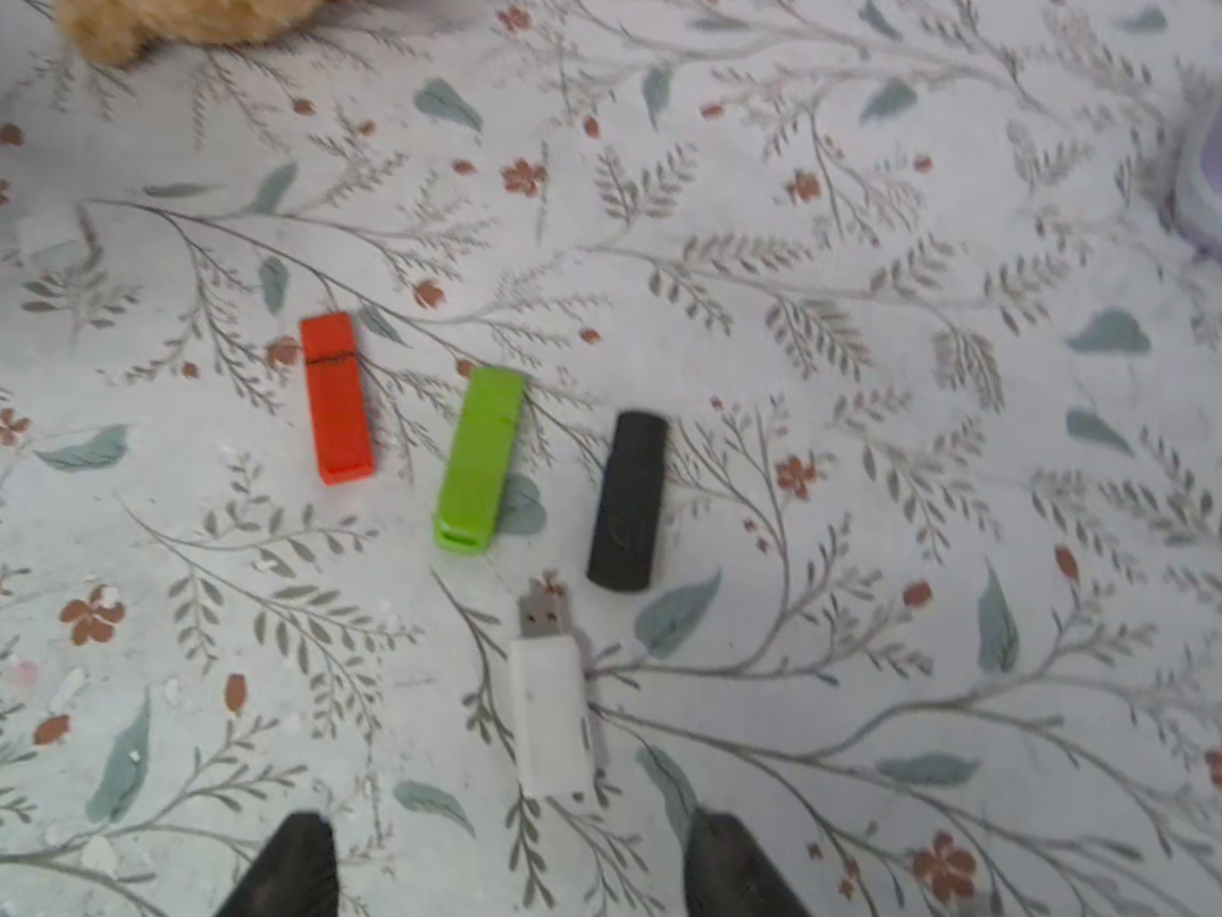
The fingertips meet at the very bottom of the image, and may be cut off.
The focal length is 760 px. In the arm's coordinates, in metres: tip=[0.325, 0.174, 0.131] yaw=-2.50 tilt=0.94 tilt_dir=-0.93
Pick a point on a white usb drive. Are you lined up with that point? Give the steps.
White usb drive: at (549, 709)
Going straight down, the gripper lands at: (508, 855)
Error right in the image ≈ 0.011 m
Error up in the image ≈ 0.033 m
Image right, in the arm's axes = (cos(yaw), sin(yaw)) = (cos(-2.50), sin(-2.50)) = (-0.801, -0.598)
Image up, in the arm's axes = (-sin(yaw), cos(yaw)) = (0.598, -0.801)
Move = error right * image right + error up * image up = 0.011 * (-0.801, -0.598) + 0.033 * (0.598, -0.801) = (0.011, -0.033) m
New position = tip + move = (0.325, 0.174) + (0.011, -0.033) = (0.336, 0.141) m
Length of the move = sqrt(0.011^2 + (-0.033)^2) = 0.035 m
Lined up (within 0.02 m)? 0.035 >= 0.02, so no
